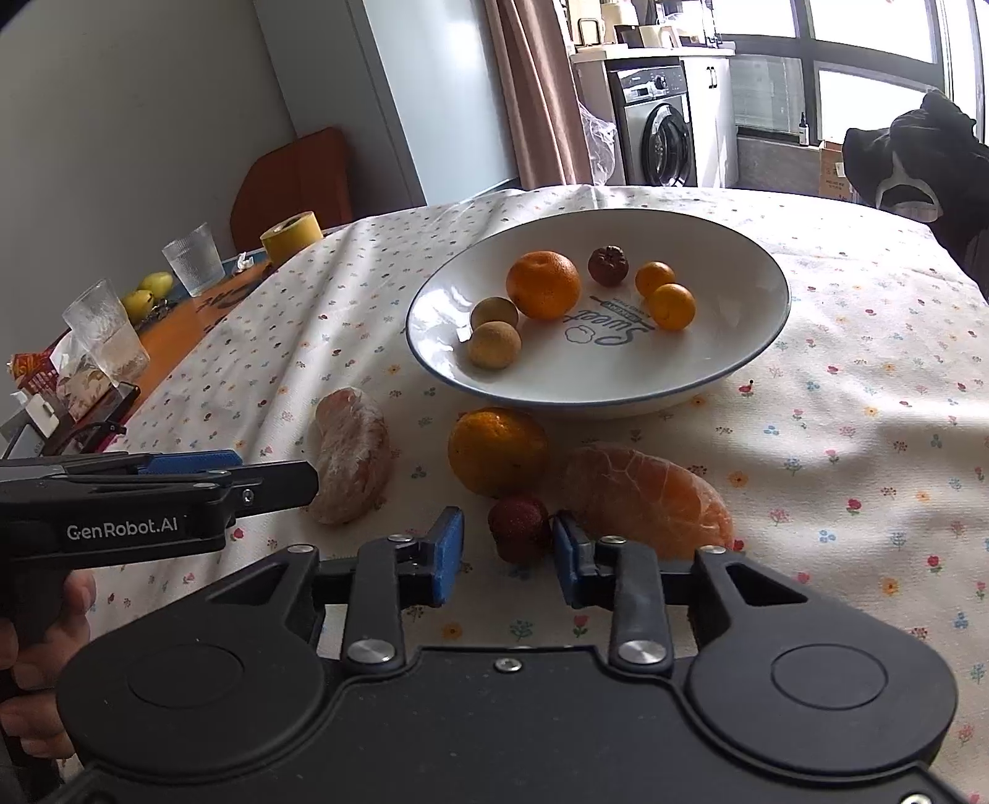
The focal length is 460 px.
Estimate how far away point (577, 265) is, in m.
0.306
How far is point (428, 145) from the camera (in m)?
0.947
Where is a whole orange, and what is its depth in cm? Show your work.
Location: (498, 452)
Edges: (447, 453), (549, 453)
Apparent size = 549 - 447 = 102 px
Actual size ≈ 4.0 cm
Depth = focal length · actual size / apparent size = 460 · 4.0 / 102 = 18.0 cm
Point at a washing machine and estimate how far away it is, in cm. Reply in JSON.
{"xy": [662, 140], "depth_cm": 156.3}
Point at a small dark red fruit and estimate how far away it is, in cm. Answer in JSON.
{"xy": [518, 526], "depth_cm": 15.7}
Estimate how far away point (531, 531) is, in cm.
15.7
